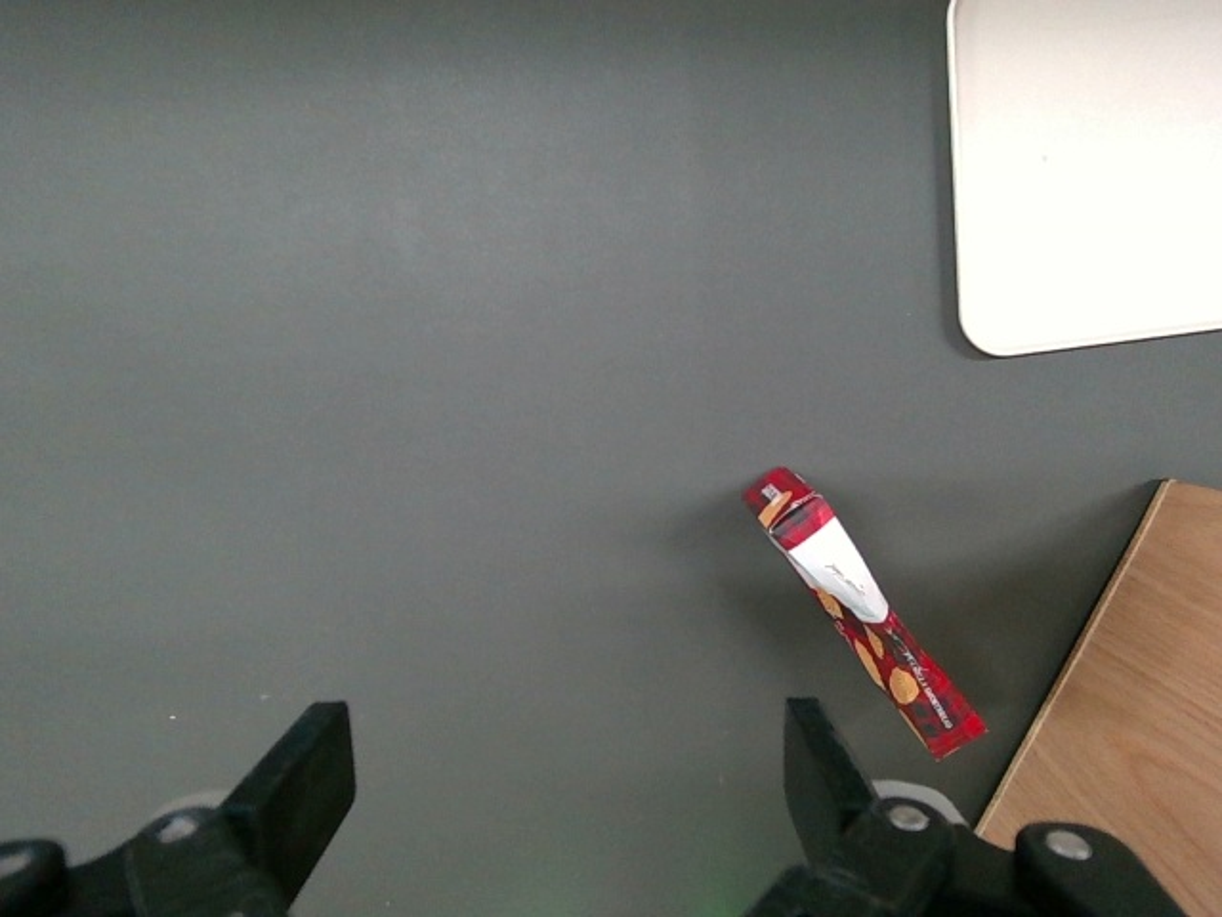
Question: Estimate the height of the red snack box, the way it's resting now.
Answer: 4.2 inches.

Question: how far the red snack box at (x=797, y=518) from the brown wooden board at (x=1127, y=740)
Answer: 11.6 inches.

